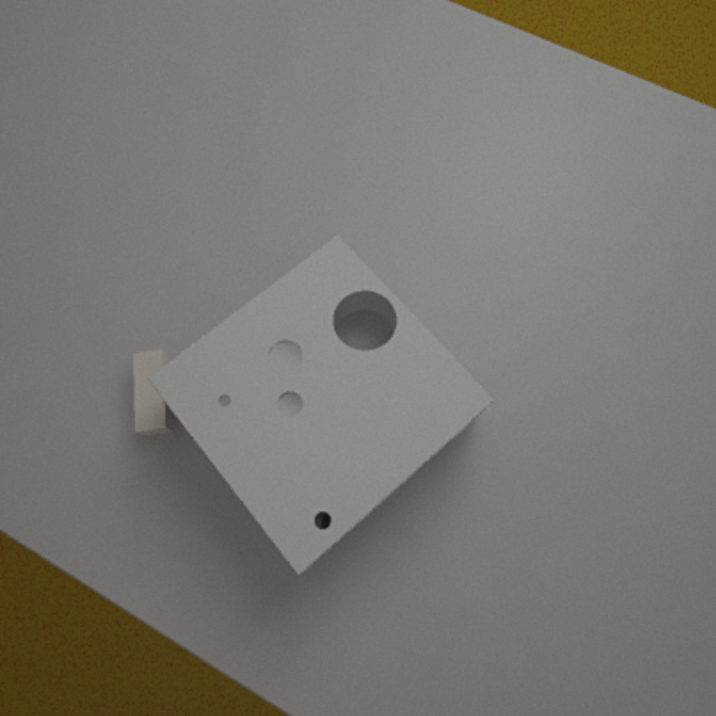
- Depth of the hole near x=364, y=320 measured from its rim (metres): 0.04
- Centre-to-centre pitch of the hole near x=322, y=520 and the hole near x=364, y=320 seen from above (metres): 0.15
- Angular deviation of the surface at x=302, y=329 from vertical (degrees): 90
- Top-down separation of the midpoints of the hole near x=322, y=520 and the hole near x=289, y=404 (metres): 0.09
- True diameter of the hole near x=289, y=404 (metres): 0.02
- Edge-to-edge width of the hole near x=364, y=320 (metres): 0.05
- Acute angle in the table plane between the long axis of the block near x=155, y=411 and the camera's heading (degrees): 7
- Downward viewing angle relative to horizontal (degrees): 73
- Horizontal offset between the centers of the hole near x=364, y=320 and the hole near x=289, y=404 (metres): 0.09
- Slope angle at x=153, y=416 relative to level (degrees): 0
